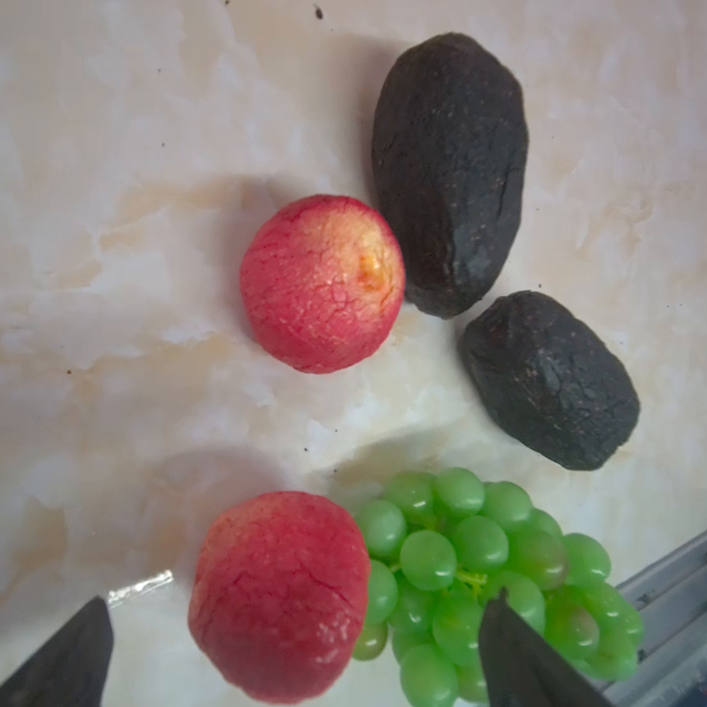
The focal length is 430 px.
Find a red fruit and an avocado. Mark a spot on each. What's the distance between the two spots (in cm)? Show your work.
Red fruit: at (284, 567), depth ≈ 11.5 cm
Avocado: at (450, 138), depth ≈ 14.2 cm
Gap in the image plane ≈ 13.3 cm
Depth gap = 14.2 − 11.5 = 2.7 cm
Straight-line distance = √(gap in the image plane² + depth gap²) = √(13.3² + 2.7²) = 13.6 cm
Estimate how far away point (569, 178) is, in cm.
23.4
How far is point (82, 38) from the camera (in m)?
0.136
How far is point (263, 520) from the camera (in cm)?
12.3
